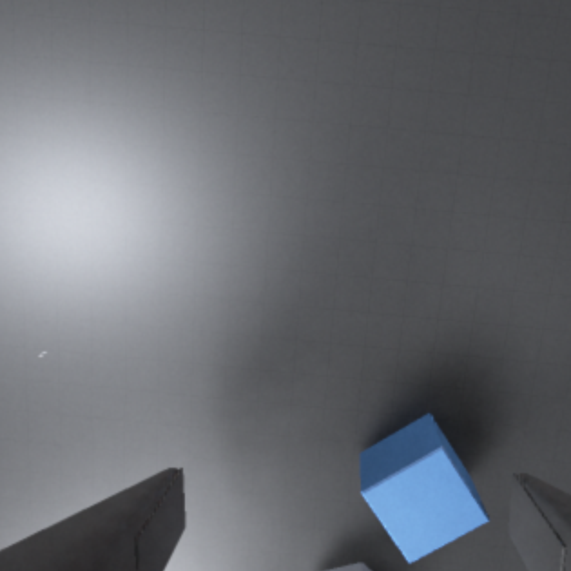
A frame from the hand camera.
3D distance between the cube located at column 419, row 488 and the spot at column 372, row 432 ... 2.6 centimeters
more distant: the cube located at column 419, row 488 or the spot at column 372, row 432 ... The spot at column 372, row 432
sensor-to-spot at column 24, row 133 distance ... 15.0 centimeters
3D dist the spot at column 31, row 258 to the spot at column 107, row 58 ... 5.5 centimeters
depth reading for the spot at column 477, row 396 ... 14.4 centimeters
